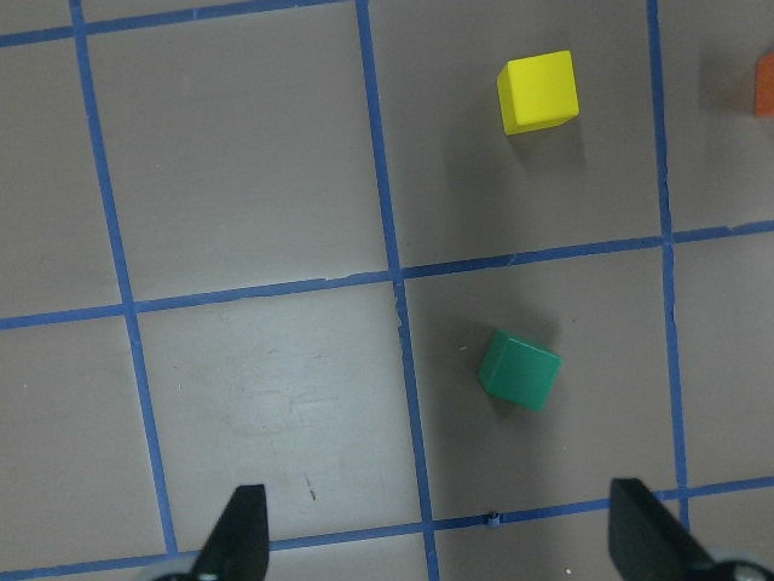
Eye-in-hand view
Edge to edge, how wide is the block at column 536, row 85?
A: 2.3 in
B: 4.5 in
A: 2.3 in
